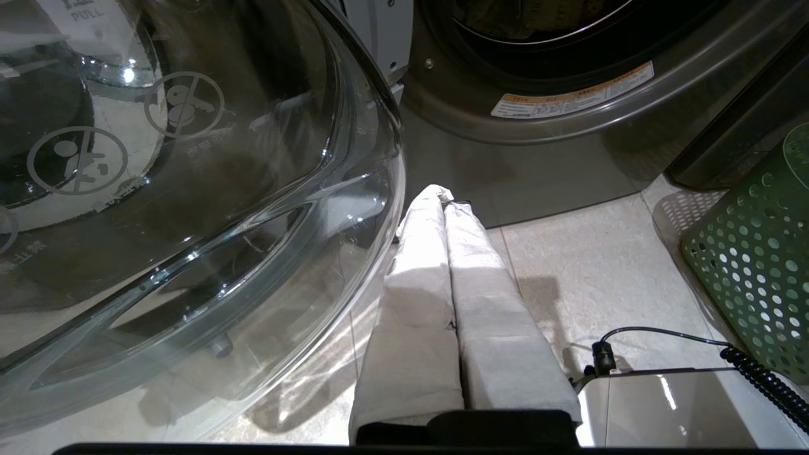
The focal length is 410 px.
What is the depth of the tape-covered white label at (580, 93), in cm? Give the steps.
Real span ≈ 23.9 cm
Edges: (491, 114), (652, 77)
Apparent span = √((652 − 491)² + (114 − 77)²) = 165 px
Depth = focal length × real span ÷ apparent span = 410 × 23.9 ÷ 165 = 59.4 cm
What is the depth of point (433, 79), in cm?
51.4
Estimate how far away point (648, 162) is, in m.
0.76
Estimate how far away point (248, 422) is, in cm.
71.8
